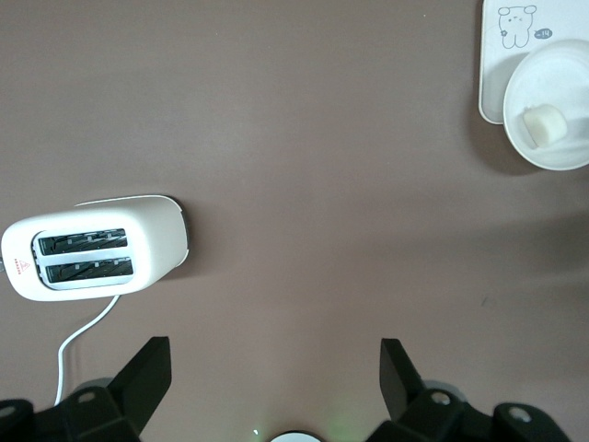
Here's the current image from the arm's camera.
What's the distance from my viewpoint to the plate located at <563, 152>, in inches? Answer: 23.8 inches from the camera.
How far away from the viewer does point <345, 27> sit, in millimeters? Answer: 585 millimeters or so.
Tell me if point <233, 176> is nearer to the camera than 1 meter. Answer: yes
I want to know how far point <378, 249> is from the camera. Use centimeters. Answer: 65.1 centimeters, roughly.
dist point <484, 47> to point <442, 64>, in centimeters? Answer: I'd say 7.0 centimeters.
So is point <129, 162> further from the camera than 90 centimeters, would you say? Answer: no
